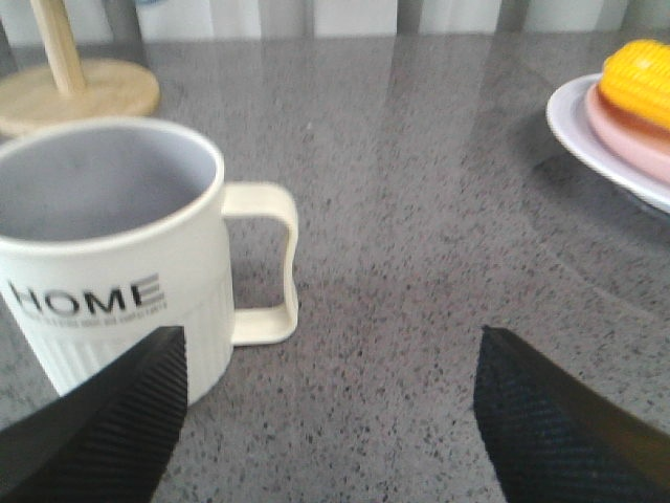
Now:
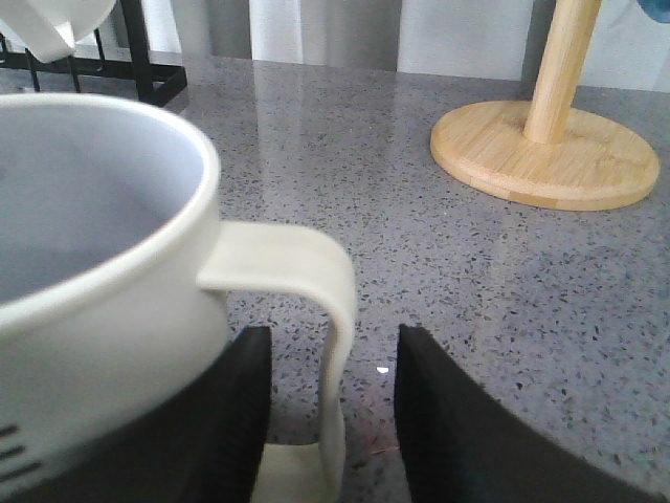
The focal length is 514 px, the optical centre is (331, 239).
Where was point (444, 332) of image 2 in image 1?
out of view
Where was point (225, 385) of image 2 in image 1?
on the gripper
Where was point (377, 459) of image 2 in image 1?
out of view
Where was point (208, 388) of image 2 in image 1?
on the gripper
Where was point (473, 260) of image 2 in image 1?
out of view
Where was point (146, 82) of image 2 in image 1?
out of view
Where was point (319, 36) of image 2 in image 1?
out of view
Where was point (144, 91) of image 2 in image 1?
out of view
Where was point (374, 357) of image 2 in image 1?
out of view
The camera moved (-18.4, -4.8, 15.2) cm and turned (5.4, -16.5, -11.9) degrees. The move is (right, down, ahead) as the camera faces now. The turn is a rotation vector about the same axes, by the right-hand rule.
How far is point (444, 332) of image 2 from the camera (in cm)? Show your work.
Same point in image 1: out of view, so can't triangulate
Estimated depth ≈ 19.7 cm
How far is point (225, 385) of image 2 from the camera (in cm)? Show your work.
Same point in image 1: it moves with the camera, so can't triangulate
Estimated depth ≈ 8.6 cm
